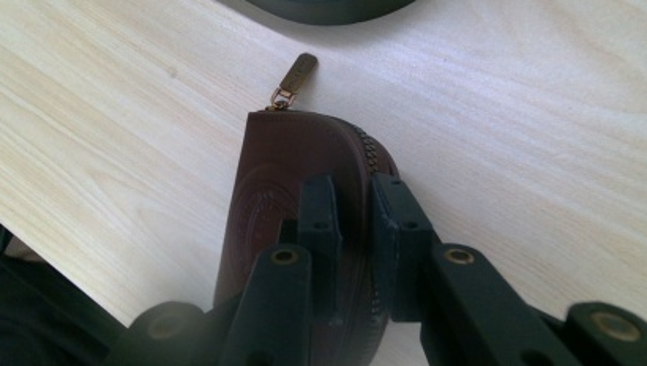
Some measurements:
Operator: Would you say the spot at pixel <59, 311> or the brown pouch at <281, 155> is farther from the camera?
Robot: the spot at pixel <59, 311>
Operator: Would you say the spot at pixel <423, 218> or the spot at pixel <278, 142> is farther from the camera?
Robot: the spot at pixel <278, 142>
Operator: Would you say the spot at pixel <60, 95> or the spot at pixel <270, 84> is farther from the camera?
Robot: the spot at pixel <60, 95>
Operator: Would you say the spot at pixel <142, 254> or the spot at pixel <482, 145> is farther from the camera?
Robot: the spot at pixel <142, 254>
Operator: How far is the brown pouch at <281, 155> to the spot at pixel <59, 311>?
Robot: 25.7 cm
